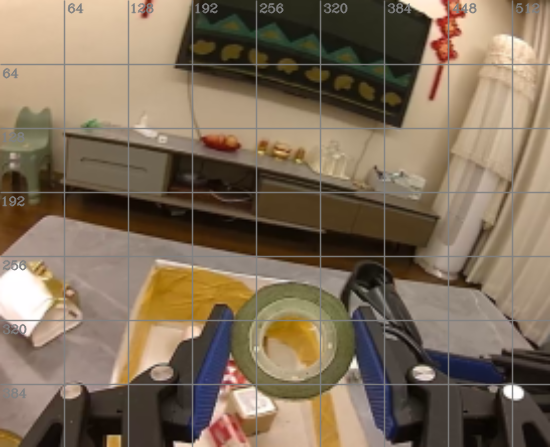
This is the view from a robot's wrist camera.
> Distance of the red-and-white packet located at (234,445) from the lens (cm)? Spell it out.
twenty-seven centimetres
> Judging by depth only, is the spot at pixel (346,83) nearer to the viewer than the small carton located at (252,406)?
no
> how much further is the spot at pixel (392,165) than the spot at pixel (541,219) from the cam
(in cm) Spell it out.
fifty-nine centimetres
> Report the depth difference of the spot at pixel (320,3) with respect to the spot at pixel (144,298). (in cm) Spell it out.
one hundred twelve centimetres
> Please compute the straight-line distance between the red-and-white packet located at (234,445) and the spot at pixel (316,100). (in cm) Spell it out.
one hundred seventy-seven centimetres
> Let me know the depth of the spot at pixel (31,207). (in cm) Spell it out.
one hundred forty-four centimetres
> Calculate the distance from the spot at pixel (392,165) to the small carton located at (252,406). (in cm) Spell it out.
two hundred four centimetres
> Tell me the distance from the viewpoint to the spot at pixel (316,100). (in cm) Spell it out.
one hundred seventy-four centimetres
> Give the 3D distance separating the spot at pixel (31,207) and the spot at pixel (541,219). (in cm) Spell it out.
three hundred twelve centimetres
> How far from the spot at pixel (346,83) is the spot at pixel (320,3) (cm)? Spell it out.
fifty-one centimetres
